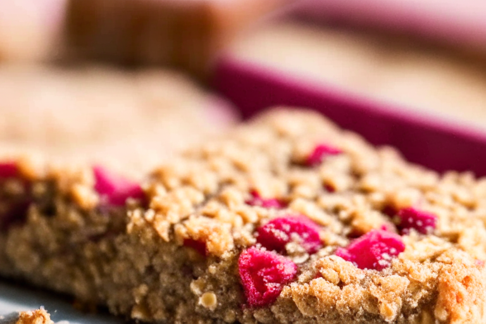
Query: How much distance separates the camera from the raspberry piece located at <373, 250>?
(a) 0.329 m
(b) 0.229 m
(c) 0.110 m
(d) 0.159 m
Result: d
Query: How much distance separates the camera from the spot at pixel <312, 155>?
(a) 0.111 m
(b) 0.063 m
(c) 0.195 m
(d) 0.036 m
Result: c
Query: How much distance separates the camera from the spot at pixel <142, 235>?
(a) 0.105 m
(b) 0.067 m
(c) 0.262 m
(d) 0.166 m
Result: d
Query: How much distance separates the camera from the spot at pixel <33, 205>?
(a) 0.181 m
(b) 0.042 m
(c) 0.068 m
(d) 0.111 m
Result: a
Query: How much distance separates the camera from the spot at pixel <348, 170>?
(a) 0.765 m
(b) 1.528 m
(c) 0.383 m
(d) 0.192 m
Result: d
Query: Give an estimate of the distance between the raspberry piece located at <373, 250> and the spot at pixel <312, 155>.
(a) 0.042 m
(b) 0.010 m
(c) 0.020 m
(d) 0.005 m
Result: a
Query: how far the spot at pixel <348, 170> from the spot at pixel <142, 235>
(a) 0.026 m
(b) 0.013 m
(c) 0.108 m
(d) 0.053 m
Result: d
